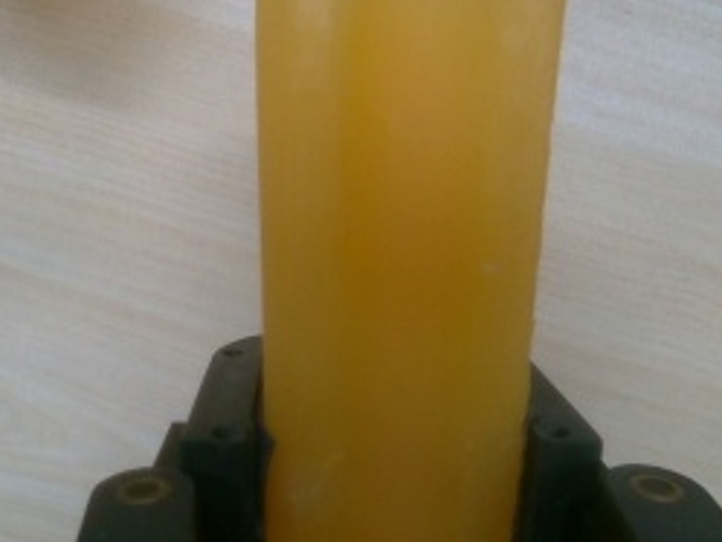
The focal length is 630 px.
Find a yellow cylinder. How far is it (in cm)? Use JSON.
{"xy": [407, 76], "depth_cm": 6.2}
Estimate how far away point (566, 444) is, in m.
0.075
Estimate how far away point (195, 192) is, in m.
0.177
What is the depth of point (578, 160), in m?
0.166
